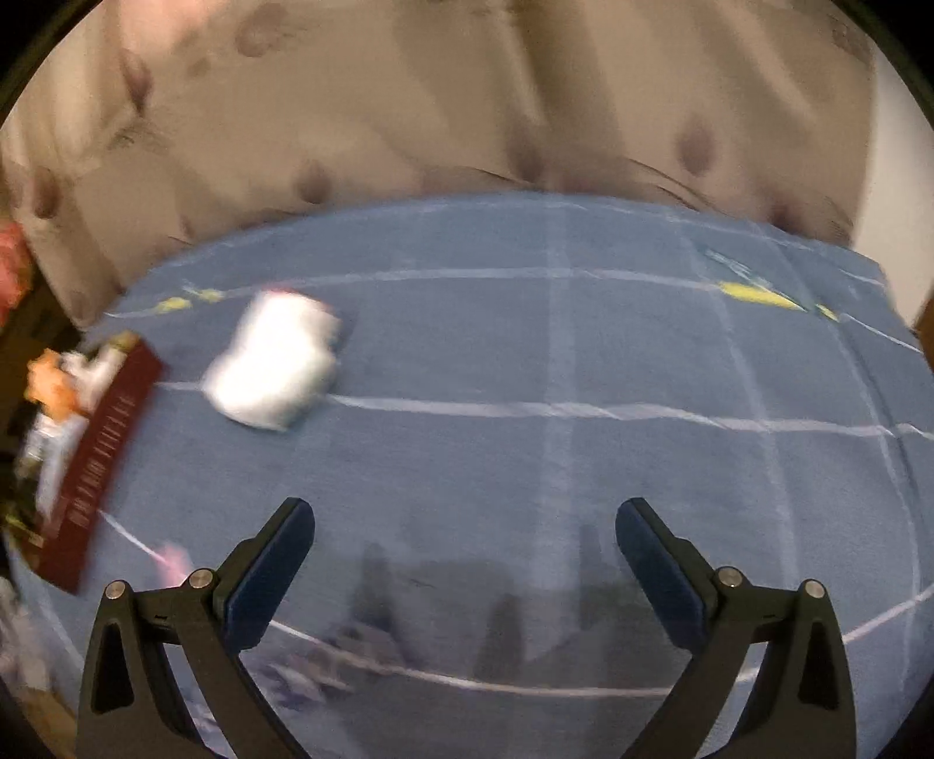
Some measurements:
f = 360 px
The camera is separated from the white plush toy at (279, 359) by 180 mm.
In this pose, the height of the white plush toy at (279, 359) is 35 mm.
